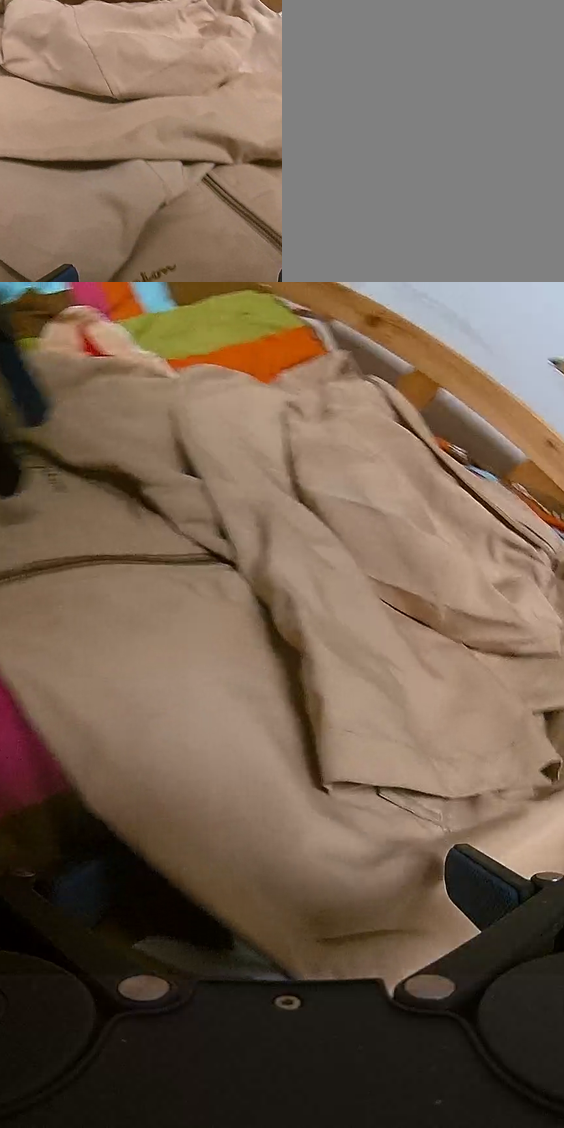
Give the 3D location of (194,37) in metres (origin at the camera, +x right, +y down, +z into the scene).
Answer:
(0.063, -0.131, 0.377)

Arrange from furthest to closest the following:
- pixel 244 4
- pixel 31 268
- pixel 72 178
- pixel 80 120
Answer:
pixel 244 4
pixel 80 120
pixel 72 178
pixel 31 268

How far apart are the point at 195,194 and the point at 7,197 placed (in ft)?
0.463

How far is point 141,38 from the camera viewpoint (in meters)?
0.316

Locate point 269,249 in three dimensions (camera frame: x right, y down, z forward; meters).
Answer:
(0.080, 0.067, 0.177)

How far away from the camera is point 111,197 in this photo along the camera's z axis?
223mm

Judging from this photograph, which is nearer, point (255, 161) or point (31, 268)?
point (31, 268)

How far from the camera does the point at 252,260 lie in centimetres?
17.4

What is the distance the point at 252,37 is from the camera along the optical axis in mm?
385

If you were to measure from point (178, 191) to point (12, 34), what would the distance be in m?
0.232

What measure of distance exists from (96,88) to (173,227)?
0.161 metres

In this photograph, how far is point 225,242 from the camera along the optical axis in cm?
18.8

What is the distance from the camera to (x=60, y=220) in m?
0.205

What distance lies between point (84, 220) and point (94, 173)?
0.158ft

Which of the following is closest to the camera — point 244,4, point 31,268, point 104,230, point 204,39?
point 31,268

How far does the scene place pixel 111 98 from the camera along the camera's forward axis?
31.7 centimetres

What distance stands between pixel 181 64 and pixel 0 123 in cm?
18.2

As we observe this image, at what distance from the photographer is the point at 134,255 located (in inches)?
7.27

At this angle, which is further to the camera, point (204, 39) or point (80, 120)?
point (204, 39)

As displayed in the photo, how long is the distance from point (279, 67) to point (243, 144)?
0.564 feet

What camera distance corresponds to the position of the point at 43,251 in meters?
0.179

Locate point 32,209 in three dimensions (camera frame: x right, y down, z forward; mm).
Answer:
(-78, 46, 212)
